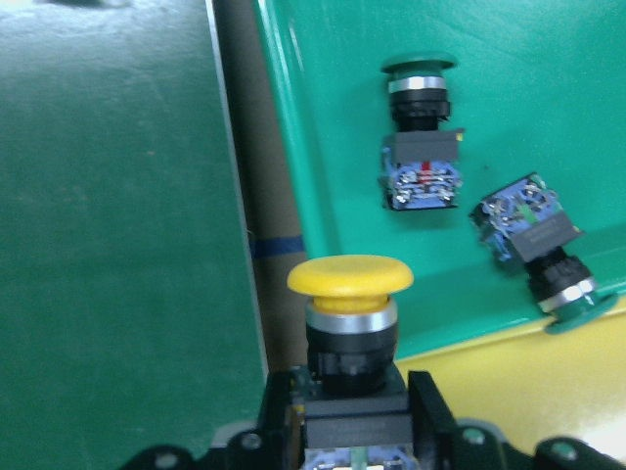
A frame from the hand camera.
(1) Of the point at (133, 25) and the yellow-capped grey push-button at (351, 280), is the latter farther from the camera? Return a boolean.
Solution: False
(2) What is the distance between the camera and the point at (257, 237)? In millimeters, please.
Solution: 254 mm.
(3) How far away does the point at (75, 286) sit from the point where this was shot? In millimeters, please.
Solution: 177 mm.
(4) Give the depth of the point at (140, 160) relative to the camera. In millimeters, please.
Solution: 175 mm.
(5) The yellow-capped grey push-button at (351, 280) from the point at (140, 160), distance? In millimeters, please.
Solution: 96 mm.
